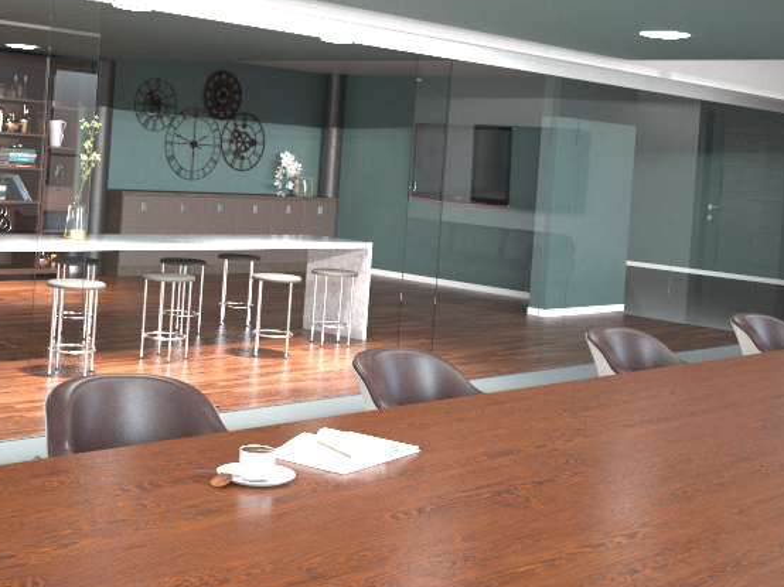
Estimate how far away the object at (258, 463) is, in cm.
232.2
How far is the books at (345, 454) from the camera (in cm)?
256.8
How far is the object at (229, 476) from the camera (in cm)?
228.9
